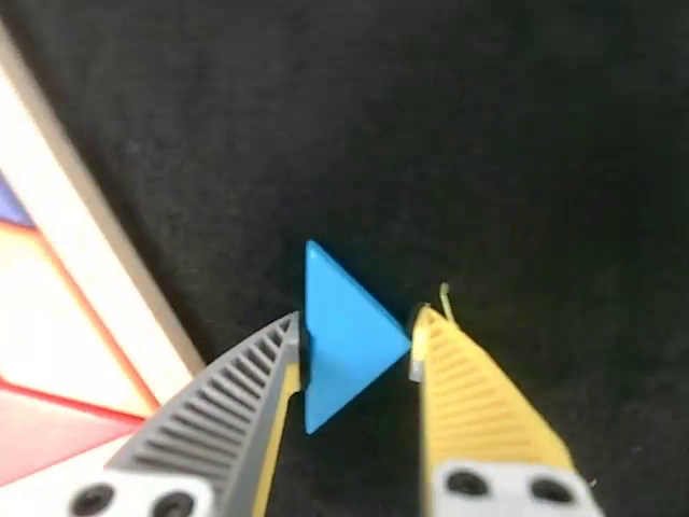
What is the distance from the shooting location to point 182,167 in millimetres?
100

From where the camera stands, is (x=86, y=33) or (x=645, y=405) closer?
(x=86, y=33)

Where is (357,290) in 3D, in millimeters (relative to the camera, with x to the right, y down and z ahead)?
(6, 8, 107)

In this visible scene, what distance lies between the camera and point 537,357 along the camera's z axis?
118 millimetres

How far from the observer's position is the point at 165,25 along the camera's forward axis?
0.296 ft

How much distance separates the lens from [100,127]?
9.7cm

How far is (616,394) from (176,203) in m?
0.12

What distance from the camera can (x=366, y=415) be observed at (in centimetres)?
12.3

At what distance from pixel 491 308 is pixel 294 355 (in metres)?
0.05

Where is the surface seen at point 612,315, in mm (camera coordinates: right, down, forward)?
(65, 15, 115)

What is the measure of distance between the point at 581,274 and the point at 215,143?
0.09m

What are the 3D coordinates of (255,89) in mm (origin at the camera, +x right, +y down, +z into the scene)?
(-15, -31, 95)

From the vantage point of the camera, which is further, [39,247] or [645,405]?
[645,405]

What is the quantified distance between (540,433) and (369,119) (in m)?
0.07

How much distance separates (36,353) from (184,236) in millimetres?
43

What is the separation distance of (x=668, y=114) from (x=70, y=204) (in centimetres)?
12.0

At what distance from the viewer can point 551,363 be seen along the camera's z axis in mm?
119

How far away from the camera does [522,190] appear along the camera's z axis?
0.10 meters

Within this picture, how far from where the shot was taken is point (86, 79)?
9.3 centimetres

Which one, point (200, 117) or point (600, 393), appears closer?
point (200, 117)

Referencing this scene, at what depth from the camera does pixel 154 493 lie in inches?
2.74
